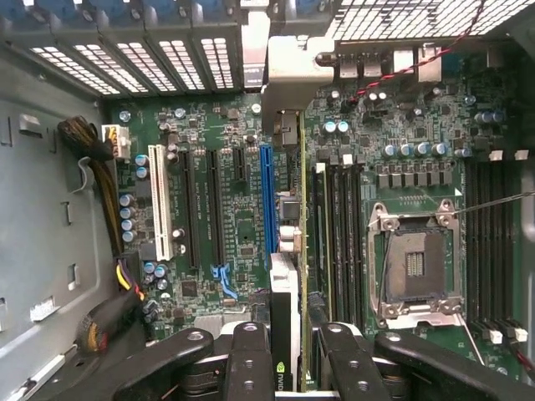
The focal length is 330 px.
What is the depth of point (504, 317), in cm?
26.9
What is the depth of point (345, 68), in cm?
24.0
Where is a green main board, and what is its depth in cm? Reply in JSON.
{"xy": [226, 124], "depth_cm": 25.4}
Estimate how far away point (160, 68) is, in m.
0.19
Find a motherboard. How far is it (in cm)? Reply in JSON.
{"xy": [398, 160], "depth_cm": 26.1}
